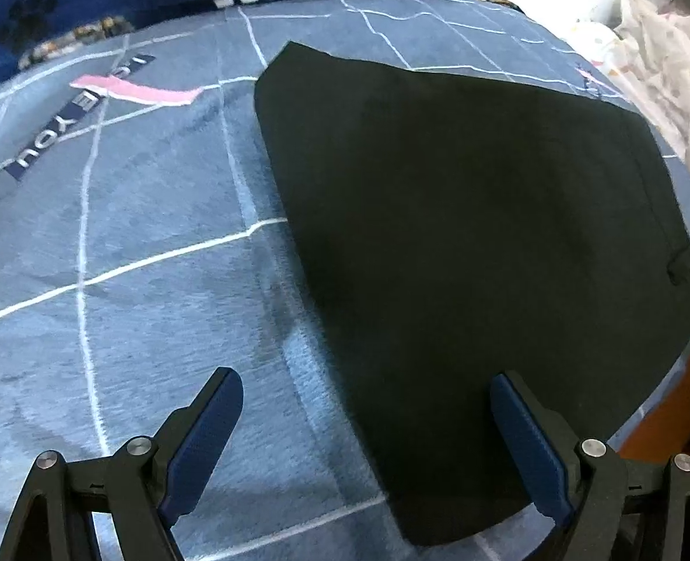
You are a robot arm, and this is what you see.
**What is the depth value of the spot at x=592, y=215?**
about 7.3 inches

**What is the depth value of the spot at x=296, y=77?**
about 7.7 inches

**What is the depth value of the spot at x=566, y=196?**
about 7.3 inches

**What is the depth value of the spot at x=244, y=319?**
about 5.7 inches

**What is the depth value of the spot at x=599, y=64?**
about 23.9 inches

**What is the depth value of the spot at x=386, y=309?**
about 5.7 inches

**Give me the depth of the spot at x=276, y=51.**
about 9.7 inches

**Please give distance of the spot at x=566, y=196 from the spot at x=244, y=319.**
about 7.6 inches

